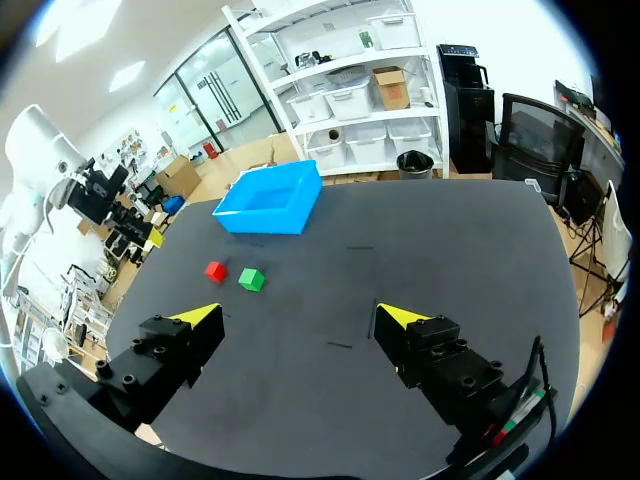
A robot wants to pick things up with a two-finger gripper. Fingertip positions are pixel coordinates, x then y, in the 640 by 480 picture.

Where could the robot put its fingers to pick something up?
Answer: [[211, 288], [224, 260]]

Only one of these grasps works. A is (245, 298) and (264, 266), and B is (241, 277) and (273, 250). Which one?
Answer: A

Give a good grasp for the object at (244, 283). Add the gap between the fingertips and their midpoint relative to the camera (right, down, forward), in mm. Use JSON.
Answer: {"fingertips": [[238, 297], [270, 266]], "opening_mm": 83, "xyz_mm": [-96, 88, 367]}

